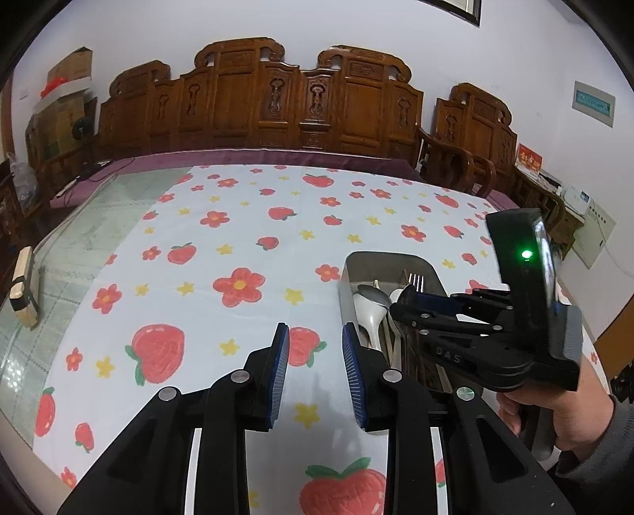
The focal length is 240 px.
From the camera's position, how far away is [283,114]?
3.594ft

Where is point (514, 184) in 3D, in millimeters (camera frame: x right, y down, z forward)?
(1358, -581, 1184)

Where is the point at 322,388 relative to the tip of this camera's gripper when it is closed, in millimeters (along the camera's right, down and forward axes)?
(6, 85, 93)

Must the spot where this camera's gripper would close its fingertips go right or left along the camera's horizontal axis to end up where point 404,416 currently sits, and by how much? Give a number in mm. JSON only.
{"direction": "right", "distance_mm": 26}

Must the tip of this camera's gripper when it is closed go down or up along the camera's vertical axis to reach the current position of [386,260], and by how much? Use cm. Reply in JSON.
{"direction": "up", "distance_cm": 4.6}

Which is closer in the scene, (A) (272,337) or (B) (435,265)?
(A) (272,337)

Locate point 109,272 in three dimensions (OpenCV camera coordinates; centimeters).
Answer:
(-34.0, 0.5, 29.4)

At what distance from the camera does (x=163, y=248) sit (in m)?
0.351

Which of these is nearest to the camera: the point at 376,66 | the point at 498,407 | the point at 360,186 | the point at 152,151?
the point at 498,407

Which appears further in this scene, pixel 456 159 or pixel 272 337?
pixel 456 159

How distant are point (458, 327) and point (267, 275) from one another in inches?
9.83

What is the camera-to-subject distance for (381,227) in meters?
0.459

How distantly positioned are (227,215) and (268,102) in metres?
1.007

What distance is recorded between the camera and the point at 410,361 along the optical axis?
0.785 feet

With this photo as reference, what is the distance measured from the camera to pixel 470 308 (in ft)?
0.629

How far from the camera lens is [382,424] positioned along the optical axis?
65mm

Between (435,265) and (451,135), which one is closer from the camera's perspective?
(435,265)

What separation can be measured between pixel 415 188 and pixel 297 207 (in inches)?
15.43

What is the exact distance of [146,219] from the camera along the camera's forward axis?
408mm

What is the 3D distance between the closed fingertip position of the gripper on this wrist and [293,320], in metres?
0.156

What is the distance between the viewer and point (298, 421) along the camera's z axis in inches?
7.71

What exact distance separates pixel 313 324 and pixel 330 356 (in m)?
0.046

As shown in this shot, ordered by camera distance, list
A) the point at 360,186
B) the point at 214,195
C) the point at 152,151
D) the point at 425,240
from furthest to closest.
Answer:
the point at 152,151 → the point at 360,186 → the point at 214,195 → the point at 425,240

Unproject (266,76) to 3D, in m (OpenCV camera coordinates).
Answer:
(-0.266, -1.032, 0.982)

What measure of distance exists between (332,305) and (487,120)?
1656 millimetres

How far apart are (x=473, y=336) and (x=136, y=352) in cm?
32.8

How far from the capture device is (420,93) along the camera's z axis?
1.024 metres
